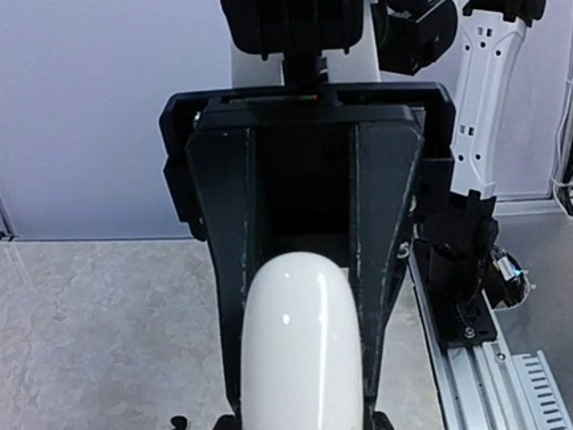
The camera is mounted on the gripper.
How much farther into the scene does the point at <421, 312> lie than the point at <460, 101>? Reply in plain English.
=> The front-to-back separation from the point at <460, 101> back to the point at <421, 312> is 96 mm.
If you measured from the camera, would the point at <231, 186> or the point at <74, 317> be closer? Reply in plain English.
=> Weighing the point at <231, 186> against the point at <74, 317> for camera distance, the nearer is the point at <231, 186>.
The point at <446, 355> or the point at <276, 155>: which one is nearer the camera? Reply in plain English.
=> Between the point at <446, 355> and the point at <276, 155>, the one closer to the camera is the point at <276, 155>.
Checking: how far is the point at <74, 405> from my camera right now? Reply in plain English.
=> The distance between the camera and the point at <74, 405> comes out to 451 mm.
Next, the distance between the point at <74, 317> and the point at <421, 312>. Reply in plain English.
=> The segment joining the point at <74, 317> and the point at <421, 312> has a length of 444 mm.
